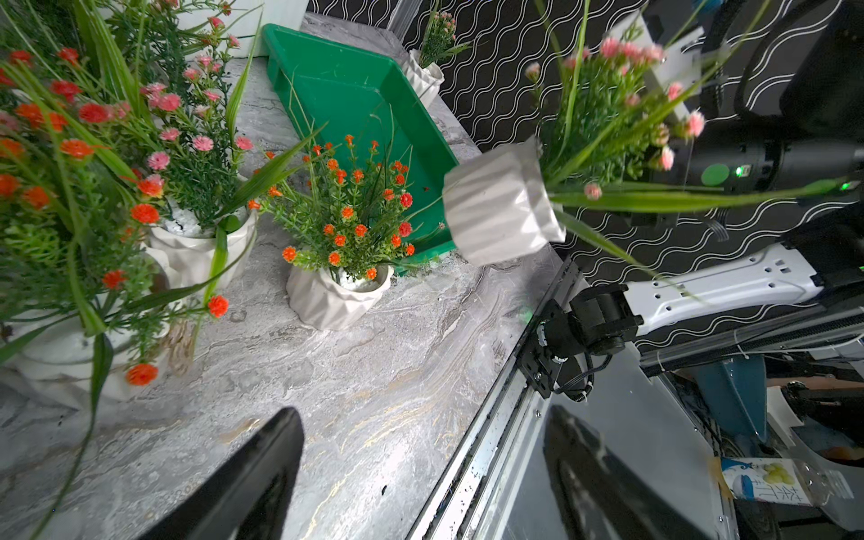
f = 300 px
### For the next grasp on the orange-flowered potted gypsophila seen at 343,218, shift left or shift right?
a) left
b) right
a

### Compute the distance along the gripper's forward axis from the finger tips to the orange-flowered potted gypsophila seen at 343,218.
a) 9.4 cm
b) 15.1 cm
b

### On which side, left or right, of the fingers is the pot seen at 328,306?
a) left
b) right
a

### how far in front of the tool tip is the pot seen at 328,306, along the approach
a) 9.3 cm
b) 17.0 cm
b

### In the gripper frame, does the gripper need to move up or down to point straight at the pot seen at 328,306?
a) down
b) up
a

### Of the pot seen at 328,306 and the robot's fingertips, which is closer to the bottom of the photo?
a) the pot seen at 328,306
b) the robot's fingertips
b

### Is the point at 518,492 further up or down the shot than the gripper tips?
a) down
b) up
a

